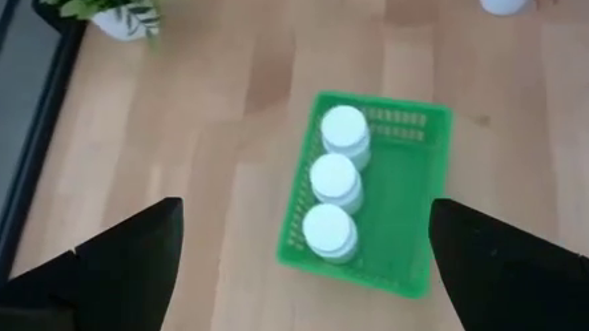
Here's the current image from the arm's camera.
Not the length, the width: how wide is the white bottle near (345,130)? 44 mm
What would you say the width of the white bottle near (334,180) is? 39 mm
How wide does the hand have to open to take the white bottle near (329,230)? 51 mm
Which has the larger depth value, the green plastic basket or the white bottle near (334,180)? the green plastic basket
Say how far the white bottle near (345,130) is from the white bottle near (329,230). 81 mm
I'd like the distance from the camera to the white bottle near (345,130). 347 mm
